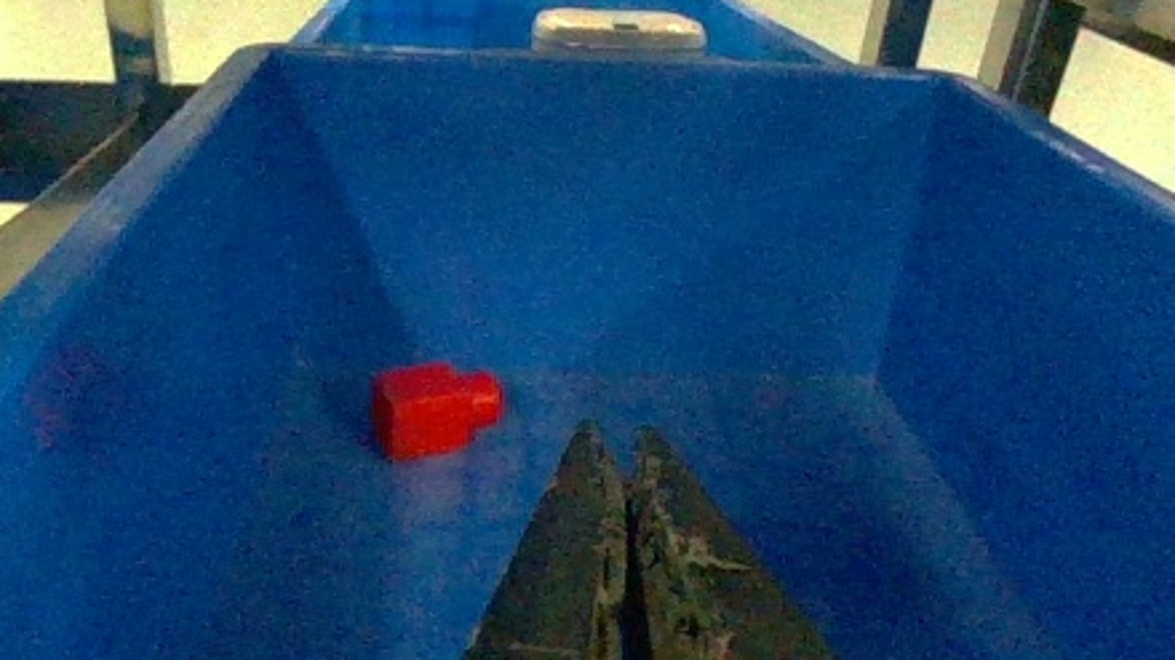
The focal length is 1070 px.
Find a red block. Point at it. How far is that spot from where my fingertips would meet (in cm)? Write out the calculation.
Where the fingertips would meet: pixel (613, 455), depth: about 10.1 cm
Red block: pixel (433, 407), depth: about 48.7 cm
Forward = object depth - fingertip depth = 48.7 - 10.1 = 38.6 cm
Right of the fingertips: about -4.8 cm
Down from the fingertips: about 6.6 cm
Straight-line distance = sqrt(forward^2 + right^2 + down^2) = sqrt(38.6^2 + (-4.8)^2 + 6.6^2) = 39.5 cm
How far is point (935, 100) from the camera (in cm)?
52.2
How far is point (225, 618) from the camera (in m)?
0.397
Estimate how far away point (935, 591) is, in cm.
42.7
